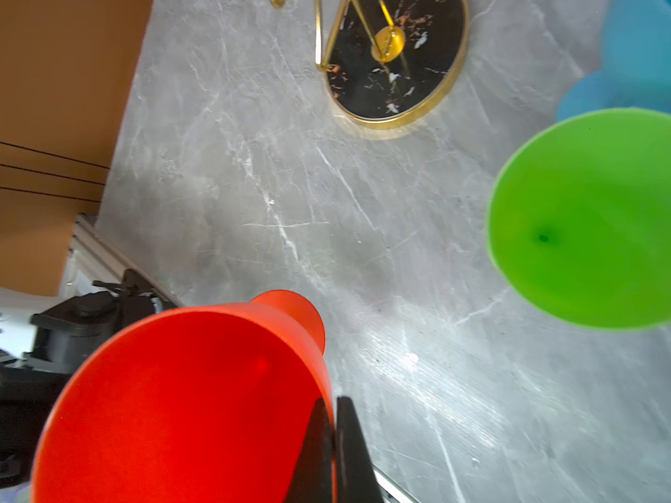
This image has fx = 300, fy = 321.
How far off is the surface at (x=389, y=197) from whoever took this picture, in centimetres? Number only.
32.8
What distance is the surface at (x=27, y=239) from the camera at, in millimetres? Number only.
573
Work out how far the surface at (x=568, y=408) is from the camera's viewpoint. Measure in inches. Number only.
10.2
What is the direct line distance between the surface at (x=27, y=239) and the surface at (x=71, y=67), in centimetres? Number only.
31.9
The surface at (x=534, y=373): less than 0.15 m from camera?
No.
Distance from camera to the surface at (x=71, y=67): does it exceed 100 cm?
No.
